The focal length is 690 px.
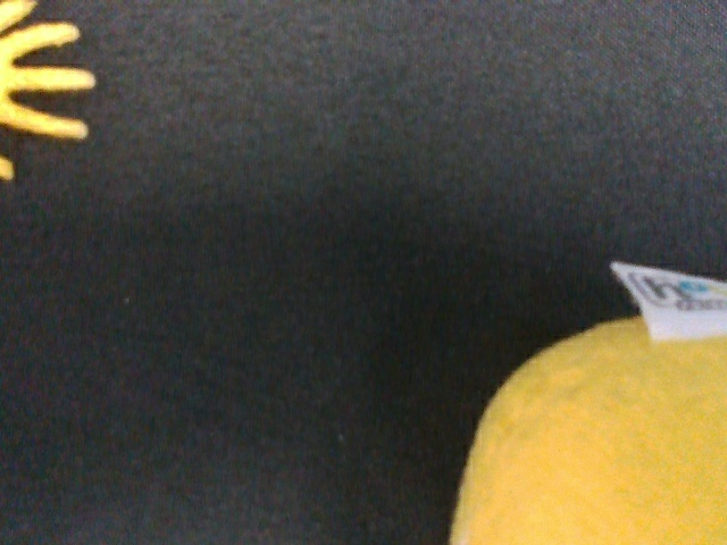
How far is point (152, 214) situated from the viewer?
114mm

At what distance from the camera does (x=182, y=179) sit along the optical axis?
0.114 meters

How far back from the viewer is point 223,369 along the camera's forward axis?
11.4 cm

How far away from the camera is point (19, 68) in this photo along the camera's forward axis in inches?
4.35

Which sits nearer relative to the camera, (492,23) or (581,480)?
(581,480)

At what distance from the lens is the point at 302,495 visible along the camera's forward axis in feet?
0.372

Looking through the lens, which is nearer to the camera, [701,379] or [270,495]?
[701,379]

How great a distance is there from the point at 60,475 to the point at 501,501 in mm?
76

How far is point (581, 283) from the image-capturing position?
113 mm

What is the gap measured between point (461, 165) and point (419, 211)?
0.010 meters

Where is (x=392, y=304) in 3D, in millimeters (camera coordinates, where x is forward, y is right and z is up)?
(113, 5, -5)

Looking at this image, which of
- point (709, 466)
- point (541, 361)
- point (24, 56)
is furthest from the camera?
point (24, 56)

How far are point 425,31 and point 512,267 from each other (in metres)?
0.041

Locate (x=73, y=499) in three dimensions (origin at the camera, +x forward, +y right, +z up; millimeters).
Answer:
(114, -48, -37)

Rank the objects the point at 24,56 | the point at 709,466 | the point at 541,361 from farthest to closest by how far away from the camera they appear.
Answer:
the point at 24,56
the point at 541,361
the point at 709,466

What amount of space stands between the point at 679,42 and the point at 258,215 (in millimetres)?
74

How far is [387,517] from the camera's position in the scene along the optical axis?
11.3 centimetres

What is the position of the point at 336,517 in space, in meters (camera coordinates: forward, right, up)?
(0.113, -0.005, -0.040)

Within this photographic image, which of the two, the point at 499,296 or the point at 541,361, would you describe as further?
the point at 499,296

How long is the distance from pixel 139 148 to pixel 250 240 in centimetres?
2.4

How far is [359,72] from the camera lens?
113 mm

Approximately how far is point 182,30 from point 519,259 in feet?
0.219

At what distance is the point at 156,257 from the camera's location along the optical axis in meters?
0.114
